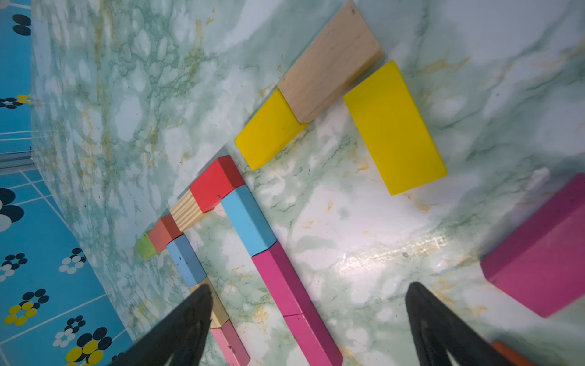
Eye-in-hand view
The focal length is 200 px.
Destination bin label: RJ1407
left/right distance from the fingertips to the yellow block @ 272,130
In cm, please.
2.3 left

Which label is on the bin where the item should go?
The destination bin's label is RJ1407.

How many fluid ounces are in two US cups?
16 fluid ounces

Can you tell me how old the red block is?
No, I can't tell the red block's age from a photo.

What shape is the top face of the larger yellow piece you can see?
Its top face is a rectangle.

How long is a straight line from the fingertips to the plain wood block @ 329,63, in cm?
11.5

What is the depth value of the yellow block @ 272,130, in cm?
14.5

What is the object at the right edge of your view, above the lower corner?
It is a dark pink or magenta block.

